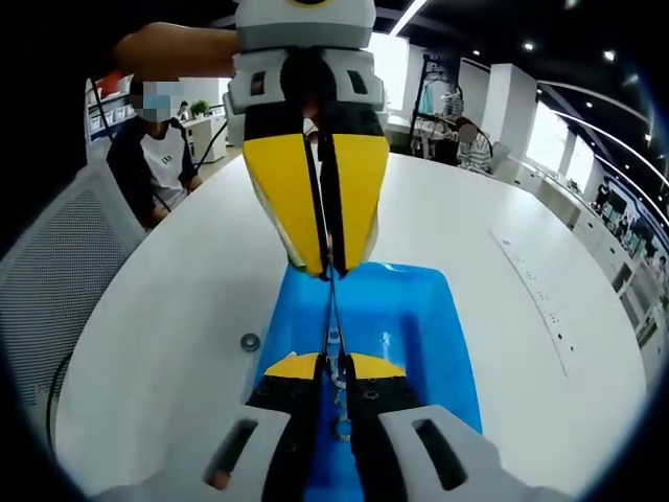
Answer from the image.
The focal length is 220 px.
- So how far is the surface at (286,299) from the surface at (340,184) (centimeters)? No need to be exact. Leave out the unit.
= 10
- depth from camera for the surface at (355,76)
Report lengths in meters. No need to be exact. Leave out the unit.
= 0.08
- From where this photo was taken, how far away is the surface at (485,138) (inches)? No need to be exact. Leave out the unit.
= 57
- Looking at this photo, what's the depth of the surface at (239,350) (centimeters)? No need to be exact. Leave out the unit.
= 15
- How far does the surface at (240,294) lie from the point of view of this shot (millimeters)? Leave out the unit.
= 195
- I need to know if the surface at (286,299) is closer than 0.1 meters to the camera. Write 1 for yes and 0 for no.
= 0
